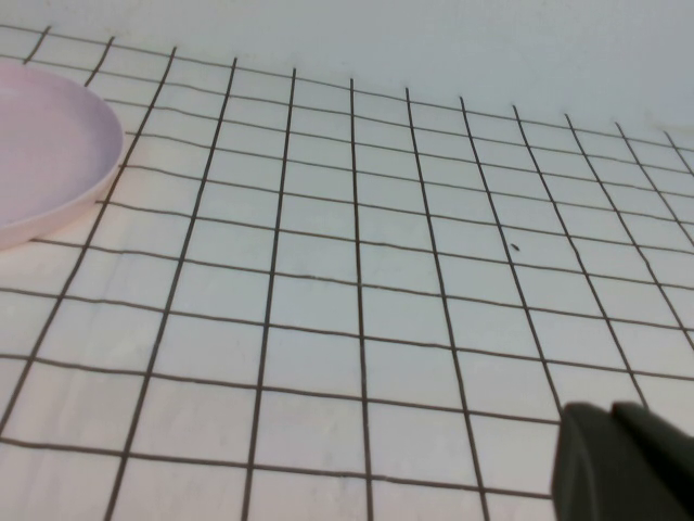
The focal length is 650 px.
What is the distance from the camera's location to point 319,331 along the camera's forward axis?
363mm

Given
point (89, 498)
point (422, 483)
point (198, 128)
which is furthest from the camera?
point (198, 128)

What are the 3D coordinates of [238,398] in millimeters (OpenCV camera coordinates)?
(-49, 64, 320)

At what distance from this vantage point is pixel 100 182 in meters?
0.389

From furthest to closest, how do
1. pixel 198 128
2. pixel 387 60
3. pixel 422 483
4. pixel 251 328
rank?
1. pixel 387 60
2. pixel 198 128
3. pixel 251 328
4. pixel 422 483

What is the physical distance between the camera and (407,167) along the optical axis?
0.506 m

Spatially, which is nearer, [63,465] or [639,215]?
[63,465]

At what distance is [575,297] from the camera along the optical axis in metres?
0.432

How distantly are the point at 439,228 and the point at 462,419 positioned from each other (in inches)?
6.19

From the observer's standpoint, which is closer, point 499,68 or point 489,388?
point 489,388

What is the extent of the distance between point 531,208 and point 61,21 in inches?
16.14

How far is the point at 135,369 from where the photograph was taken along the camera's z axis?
1.054ft

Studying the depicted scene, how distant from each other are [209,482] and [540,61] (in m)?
0.478

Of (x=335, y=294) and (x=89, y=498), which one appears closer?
(x=89, y=498)

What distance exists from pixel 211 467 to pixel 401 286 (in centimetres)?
16.5

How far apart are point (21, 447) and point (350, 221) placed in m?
0.239

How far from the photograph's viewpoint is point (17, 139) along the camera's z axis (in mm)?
424

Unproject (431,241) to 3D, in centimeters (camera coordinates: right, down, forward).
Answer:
(6.3, -1.8, 44.4)

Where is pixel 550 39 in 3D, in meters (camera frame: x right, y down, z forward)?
(0.186, -0.201, 0.580)

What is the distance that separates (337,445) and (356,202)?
0.195m

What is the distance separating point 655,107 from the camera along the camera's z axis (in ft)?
2.104

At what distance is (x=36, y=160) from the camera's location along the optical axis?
0.414 meters

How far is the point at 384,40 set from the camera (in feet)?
1.874
